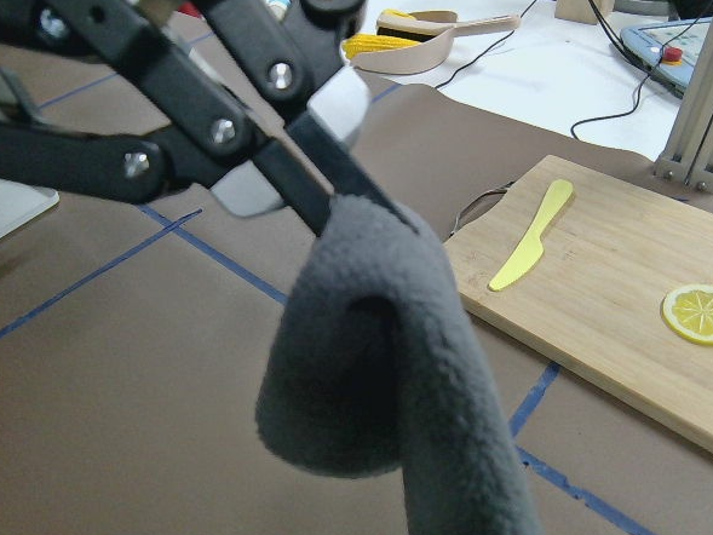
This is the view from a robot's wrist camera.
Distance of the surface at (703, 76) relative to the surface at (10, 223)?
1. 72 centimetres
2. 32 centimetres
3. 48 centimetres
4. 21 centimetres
1
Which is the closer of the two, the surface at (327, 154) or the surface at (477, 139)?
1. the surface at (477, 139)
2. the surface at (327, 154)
2
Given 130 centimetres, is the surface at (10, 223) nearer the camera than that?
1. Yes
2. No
1
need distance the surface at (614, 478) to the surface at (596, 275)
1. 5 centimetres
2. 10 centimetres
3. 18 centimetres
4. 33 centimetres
3
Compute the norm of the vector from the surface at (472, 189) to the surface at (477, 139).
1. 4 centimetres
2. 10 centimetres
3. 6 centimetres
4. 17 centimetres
2
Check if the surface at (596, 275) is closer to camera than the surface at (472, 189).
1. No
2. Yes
2
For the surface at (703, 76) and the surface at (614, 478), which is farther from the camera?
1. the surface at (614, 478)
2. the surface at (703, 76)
2
